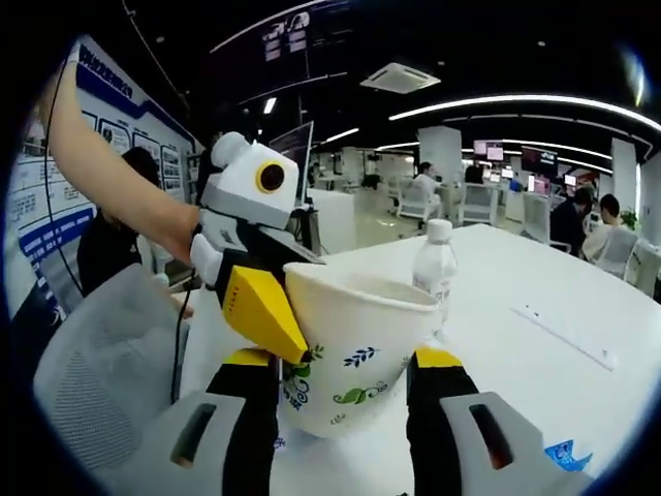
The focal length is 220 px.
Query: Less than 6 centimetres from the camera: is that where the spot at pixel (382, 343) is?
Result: no
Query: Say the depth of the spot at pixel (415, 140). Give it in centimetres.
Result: 470.0 centimetres
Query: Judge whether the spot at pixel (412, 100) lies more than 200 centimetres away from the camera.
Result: yes
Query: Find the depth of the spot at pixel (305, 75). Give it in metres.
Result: 0.472 metres
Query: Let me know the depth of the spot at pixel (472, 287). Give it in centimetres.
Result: 41.3 centimetres
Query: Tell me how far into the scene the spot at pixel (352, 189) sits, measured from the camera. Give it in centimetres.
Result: 522.4 centimetres
